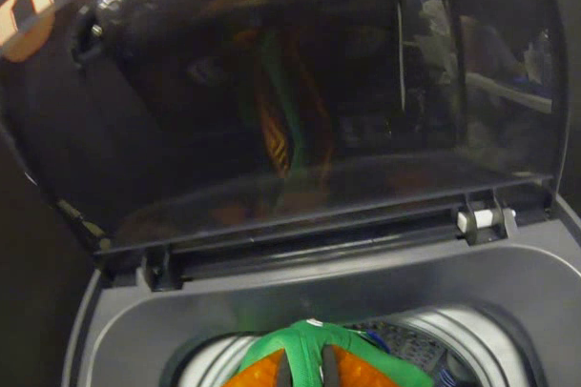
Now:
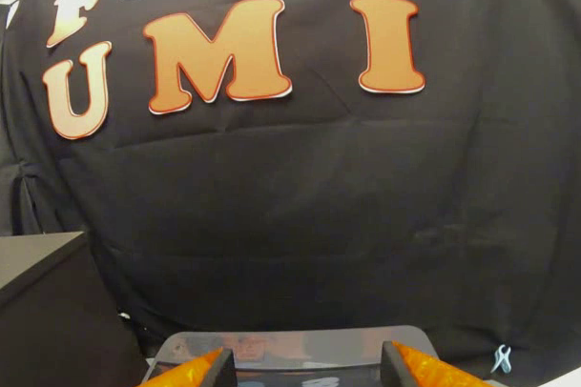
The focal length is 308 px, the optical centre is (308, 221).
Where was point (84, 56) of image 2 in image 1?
out of view
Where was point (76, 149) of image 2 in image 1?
[30, 68]
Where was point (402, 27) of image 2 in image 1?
out of view
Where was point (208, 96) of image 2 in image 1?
out of view
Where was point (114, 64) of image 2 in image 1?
out of view
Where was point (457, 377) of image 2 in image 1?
on the gripper
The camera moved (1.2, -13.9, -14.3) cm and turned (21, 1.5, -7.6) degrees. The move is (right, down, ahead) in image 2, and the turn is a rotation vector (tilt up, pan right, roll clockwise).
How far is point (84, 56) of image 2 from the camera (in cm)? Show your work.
In image 1: out of view, so can't triangulate
Estimated depth ≈ 60.0 cm
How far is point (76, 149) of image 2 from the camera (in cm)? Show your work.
In image 1: (30, 68)
Lens distortion: too large to triangulate
Estimated depth ≈ 74.2 cm
